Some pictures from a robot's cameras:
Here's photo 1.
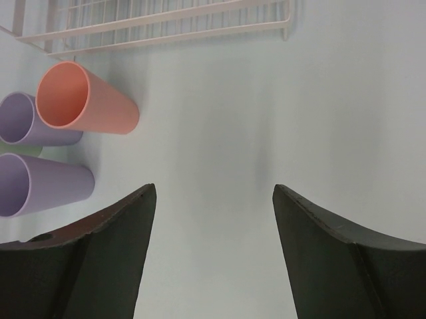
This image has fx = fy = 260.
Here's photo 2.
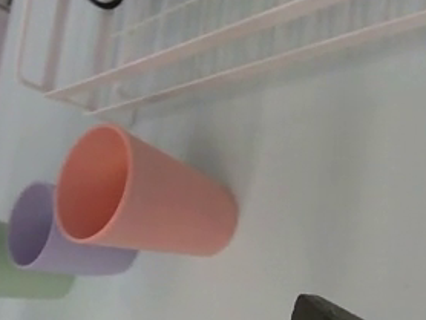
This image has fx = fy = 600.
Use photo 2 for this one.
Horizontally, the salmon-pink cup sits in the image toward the left.
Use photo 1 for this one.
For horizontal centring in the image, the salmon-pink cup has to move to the right.
